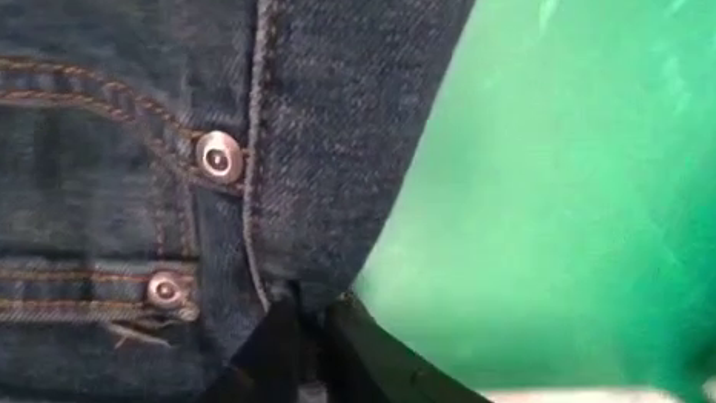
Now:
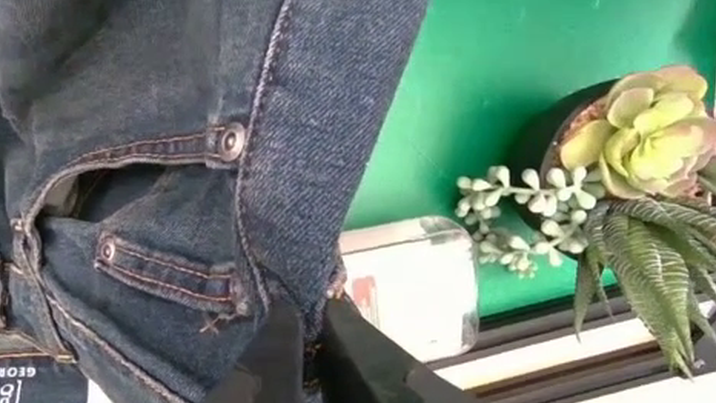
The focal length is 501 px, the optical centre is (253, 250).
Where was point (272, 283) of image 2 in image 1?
moved
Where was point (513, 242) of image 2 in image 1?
out of view
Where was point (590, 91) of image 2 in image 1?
out of view
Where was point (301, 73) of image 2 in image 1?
moved
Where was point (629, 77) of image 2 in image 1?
out of view
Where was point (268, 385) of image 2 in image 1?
on the gripper
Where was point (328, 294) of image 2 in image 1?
moved
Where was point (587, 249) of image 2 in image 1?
out of view
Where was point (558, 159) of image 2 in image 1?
out of view
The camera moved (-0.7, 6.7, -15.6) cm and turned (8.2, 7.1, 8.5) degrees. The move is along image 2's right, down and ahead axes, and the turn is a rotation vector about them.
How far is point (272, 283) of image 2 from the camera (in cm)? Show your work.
Match in image 1: it moved, so can't triangulate
Estimated depth ~ 10.7 cm
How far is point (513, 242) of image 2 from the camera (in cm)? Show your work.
Match in image 1: out of view, so can't triangulate
Estimated depth ~ 31.1 cm
